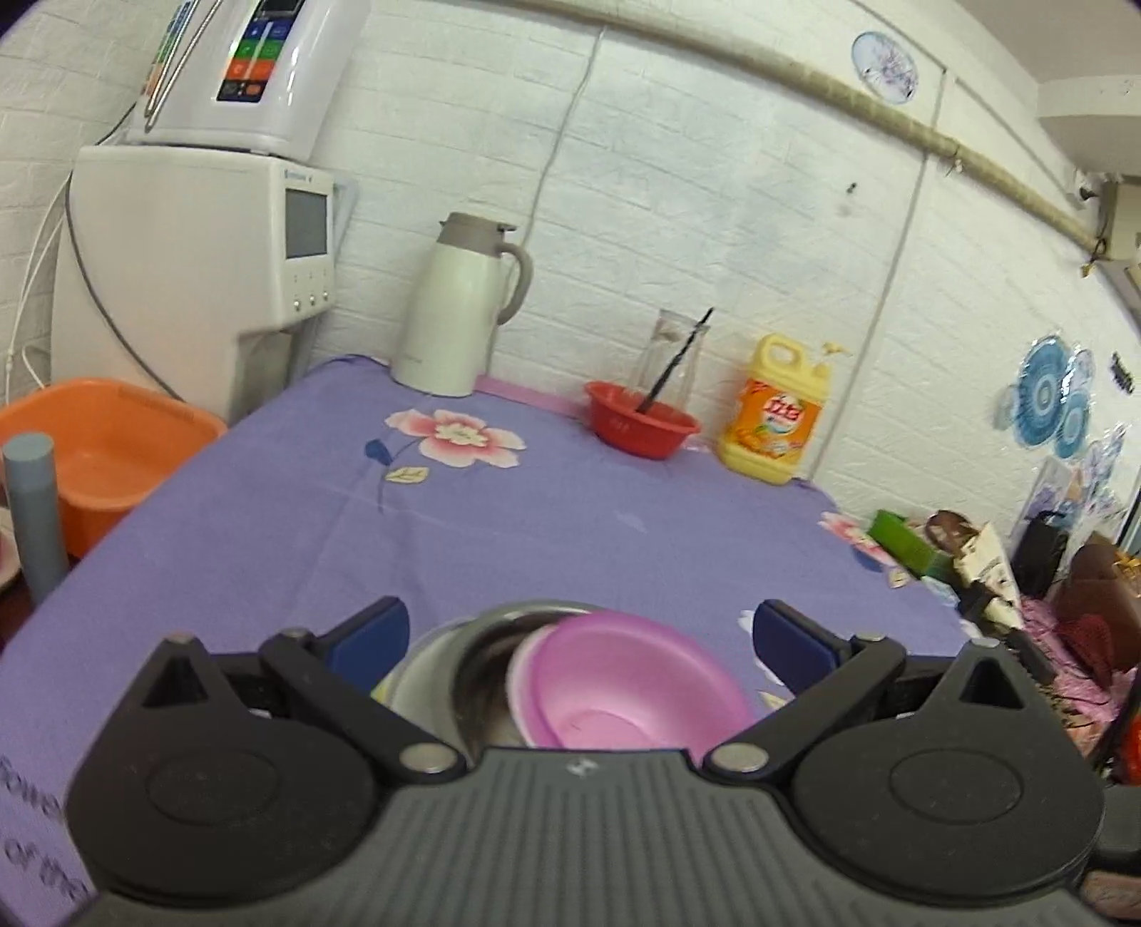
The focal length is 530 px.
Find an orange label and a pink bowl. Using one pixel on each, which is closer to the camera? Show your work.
Orange label: pixel (774, 423), depth: about 84.0 cm
Pink bowl: pixel (607, 680), depth: about 23.9 cm
Comparison: 23.9 < 84.0
Answer: pink bowl
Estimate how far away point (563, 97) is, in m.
0.698
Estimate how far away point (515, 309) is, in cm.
71.1
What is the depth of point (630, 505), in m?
0.585
